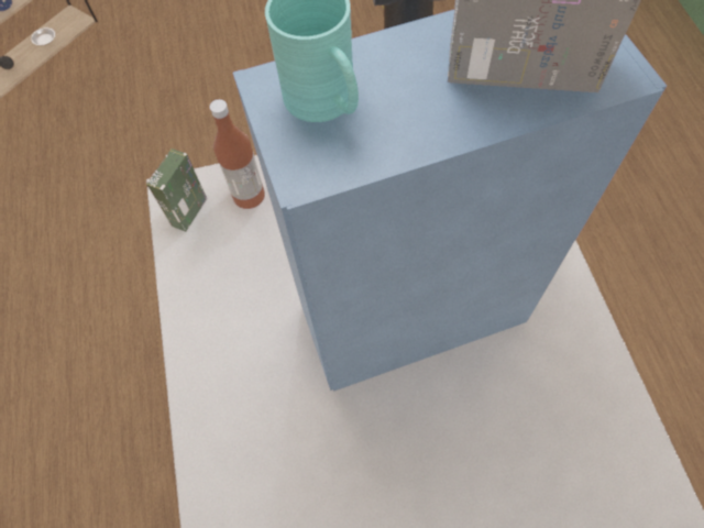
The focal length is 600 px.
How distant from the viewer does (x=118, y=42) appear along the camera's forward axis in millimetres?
2576

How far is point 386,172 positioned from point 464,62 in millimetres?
144

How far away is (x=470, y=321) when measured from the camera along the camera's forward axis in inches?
43.17

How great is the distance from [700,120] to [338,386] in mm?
1894

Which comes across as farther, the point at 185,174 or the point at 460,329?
the point at 185,174

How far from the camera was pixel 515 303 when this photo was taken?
1.093m

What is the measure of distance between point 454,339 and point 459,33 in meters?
0.683

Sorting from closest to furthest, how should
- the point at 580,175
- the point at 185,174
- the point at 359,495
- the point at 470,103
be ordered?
the point at 470,103, the point at 580,175, the point at 359,495, the point at 185,174

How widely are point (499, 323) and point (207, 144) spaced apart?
59.90 inches

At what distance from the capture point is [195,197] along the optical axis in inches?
52.85

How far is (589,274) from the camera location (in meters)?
1.273

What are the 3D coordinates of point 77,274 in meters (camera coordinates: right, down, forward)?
(-0.942, 0.036, 2.072)

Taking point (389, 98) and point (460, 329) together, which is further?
point (460, 329)

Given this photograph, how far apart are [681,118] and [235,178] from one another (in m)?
1.826

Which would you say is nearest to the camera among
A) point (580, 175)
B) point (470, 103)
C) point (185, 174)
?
point (470, 103)

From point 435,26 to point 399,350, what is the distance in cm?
59.1

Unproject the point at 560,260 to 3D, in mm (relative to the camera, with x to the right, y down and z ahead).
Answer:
(338, -6, 980)

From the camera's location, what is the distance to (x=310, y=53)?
552mm

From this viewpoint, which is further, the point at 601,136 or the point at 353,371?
the point at 353,371

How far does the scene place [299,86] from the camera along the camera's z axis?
593mm

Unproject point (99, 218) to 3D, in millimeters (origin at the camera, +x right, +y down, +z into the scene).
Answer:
(-908, -164, 2173)

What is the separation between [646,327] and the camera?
74.96 inches

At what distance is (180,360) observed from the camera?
1222 millimetres
